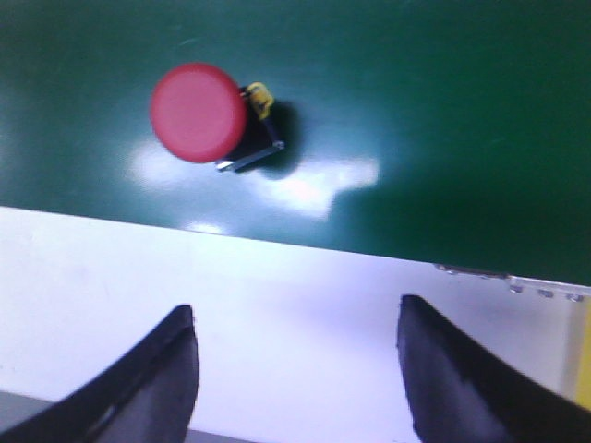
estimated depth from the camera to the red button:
168mm
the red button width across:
37mm
